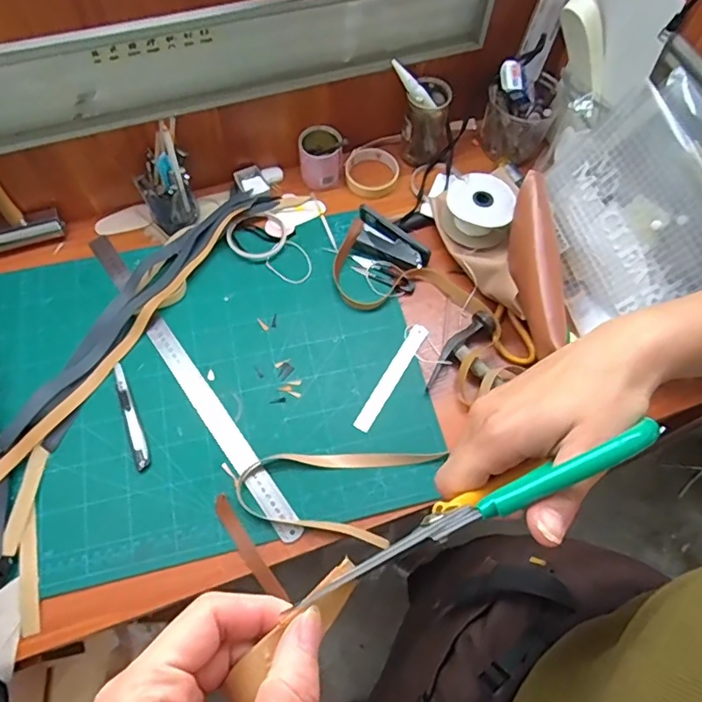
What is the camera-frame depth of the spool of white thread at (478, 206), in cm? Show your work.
Opposite edges: (439, 212), (514, 212)
Physical size parallel to the image plane ≈ 10.9 cm
Size in pixels = 514 − 439 = 75 px
Focal length ≈ 540 px
Depth = focal length × physical size / size in pixels = 540 × 10.9 / 75 = 78.5 cm
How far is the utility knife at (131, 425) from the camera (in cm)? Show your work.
Opposite edges: (118, 364), (145, 470)
Physical size parallel to the image plane ≈ 13.8 cm
Size in pixels = √((145 − 118)² + (470 − 364)²) = 109 px
Depth = focal length × physical size / size in pixels = 540 × 13.8 / 109 = 68.4 cm
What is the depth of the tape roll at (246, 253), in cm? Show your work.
Opposite edges: (225, 236), (287, 236)
Physical size parallel to the image plane ≈ 9.1 cm
Size in pixels = 287 − 225 = 62 px
Depth = focal length × physical size / size in pixels = 540 × 9.1 / 62 = 79.3 cm
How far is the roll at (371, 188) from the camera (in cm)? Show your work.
Opposite edges: (344, 172), (400, 172)
Physical size parallel to the image plane ≈ 8.7 cm
Size in pixels = 400 − 344 = 56 px
Depth = focal length × physical size / size in pixels = 540 × 8.7 / 56 = 83.9 cm
